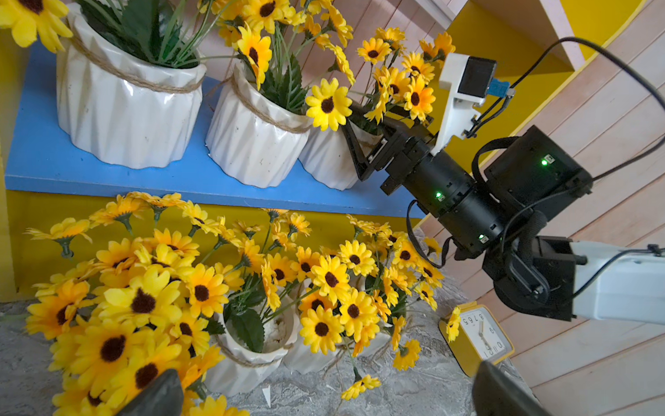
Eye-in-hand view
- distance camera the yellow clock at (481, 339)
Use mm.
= 550
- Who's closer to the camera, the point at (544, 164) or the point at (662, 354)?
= point at (544, 164)
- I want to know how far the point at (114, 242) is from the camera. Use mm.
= 199
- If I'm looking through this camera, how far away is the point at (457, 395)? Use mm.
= 470
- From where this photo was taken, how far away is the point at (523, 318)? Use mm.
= 680
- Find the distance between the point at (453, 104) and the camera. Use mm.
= 287
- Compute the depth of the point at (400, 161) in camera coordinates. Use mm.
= 291
